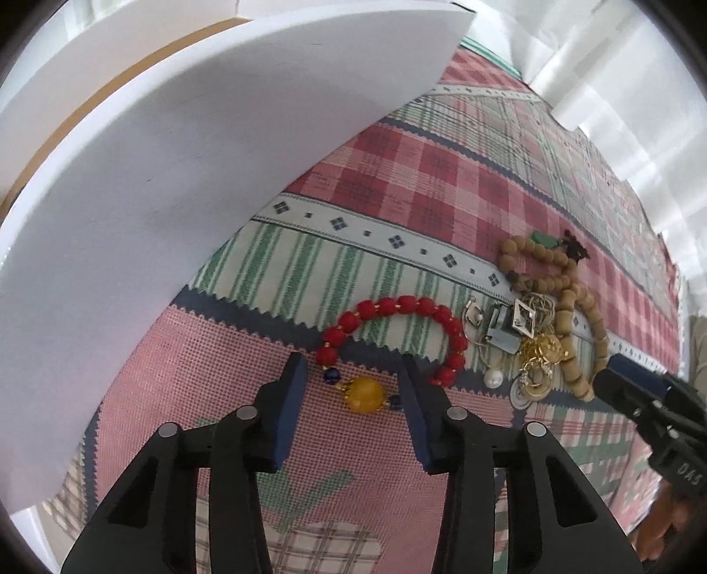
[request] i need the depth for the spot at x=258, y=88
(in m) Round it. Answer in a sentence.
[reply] In camera coordinates, the spot at x=258, y=88 has a depth of 0.07 meters.
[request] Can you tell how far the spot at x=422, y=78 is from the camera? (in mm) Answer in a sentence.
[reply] In camera coordinates, the spot at x=422, y=78 has a depth of 160 millimeters.
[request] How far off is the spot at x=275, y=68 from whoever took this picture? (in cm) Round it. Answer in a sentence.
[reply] From the lens, the spot at x=275, y=68 is about 6 centimeters away.
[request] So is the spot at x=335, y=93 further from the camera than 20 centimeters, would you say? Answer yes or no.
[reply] No.
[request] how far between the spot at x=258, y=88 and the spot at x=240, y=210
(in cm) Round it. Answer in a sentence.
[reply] The spot at x=258, y=88 and the spot at x=240, y=210 sit about 6 centimeters from each other.
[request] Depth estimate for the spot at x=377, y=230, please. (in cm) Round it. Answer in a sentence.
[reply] The range from the camera to the spot at x=377, y=230 is 15 centimeters.
